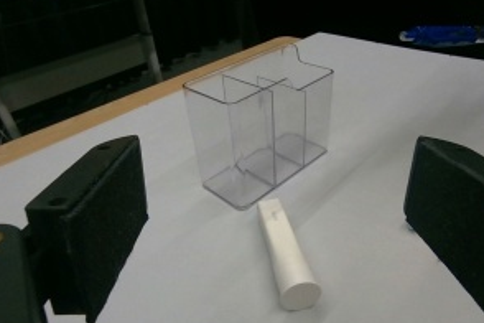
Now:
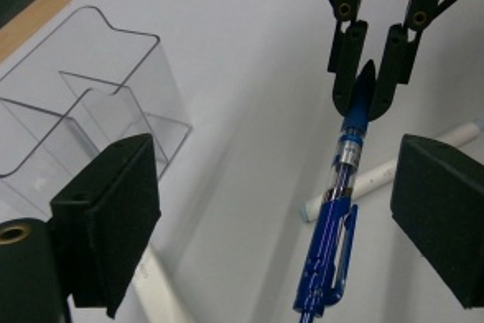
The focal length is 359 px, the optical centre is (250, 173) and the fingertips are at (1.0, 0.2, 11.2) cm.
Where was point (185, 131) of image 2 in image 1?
[321, 151]
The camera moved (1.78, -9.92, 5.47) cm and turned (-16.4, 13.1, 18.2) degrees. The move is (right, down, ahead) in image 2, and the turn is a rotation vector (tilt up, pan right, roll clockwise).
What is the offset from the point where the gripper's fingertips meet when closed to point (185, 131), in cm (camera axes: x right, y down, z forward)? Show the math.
Same point in image 1: (321, 151)
Lens distortion: small
Corrected for the turn = (321, 151) rotated by (16.4, -13.1, -18.2) degrees = (213, 36)
Parallax in y = 36 - 131 = -95 px
Pixels from centre = 36 - 173 = -137 px
Depth = (focal length · move down - pixels from centre · move ahead) / parallax = (359 · (-9.92) - (-137) · 5.47) / (-95) = (-3561.28 - (-749.39)) / (-95) = -2811.89 / (-95) = 29.6 cm
Right of the camera = (x - centre x) · depth / focal length = (185 - 250) · 29.6 / 359 = -5.4 cm
Down from the camera = (y - centre y) · depth / focal length = (131 - 173) · 29.6 / 359 = -3.5 cm
From the fingertips = (right, down, depth) - fingertips = (-5.4, -3.5, 29.6) - (1.0, 0.2, 11.2) = (-6.4, -3.7, 18.4) cm
Is that point where the fingertips would close? no
